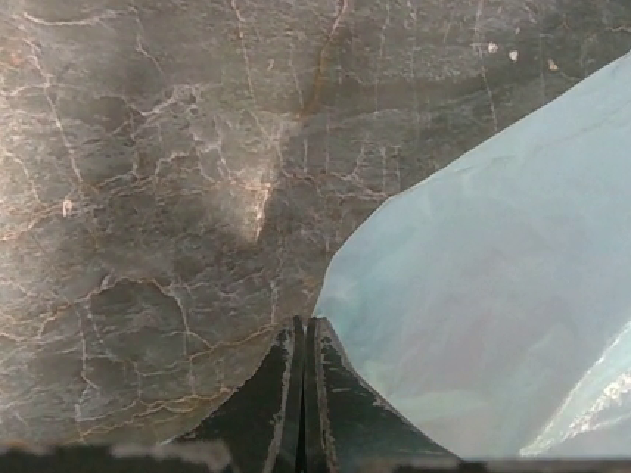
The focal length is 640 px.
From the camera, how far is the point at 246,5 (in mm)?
148

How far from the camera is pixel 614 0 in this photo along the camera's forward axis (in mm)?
180

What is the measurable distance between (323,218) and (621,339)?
97mm

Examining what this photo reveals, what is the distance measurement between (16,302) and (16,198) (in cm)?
2.5

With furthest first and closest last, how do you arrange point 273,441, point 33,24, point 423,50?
point 423,50 → point 33,24 → point 273,441

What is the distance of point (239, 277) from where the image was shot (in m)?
0.17

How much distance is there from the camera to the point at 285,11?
15.1 centimetres

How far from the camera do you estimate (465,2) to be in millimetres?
166

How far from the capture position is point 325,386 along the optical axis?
0.329ft

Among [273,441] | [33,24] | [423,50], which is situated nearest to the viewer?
[273,441]

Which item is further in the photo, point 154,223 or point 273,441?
point 154,223

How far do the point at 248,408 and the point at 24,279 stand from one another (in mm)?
82

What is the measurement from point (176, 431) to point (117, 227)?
59 mm

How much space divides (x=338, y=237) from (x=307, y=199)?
0.01m

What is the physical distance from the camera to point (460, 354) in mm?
177

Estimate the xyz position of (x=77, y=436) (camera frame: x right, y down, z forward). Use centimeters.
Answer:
(-6.1, 5.1, 16.1)

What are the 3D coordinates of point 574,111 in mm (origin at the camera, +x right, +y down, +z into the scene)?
(74, -36, 185)

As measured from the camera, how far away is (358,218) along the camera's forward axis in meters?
0.17

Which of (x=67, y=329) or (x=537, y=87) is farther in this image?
(x=537, y=87)

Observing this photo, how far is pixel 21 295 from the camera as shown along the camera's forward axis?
5.81 inches

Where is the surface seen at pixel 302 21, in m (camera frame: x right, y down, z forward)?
(-0.003, -0.051, 0.153)

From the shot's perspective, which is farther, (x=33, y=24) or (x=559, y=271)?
(x=559, y=271)

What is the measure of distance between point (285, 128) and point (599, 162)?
0.09 meters
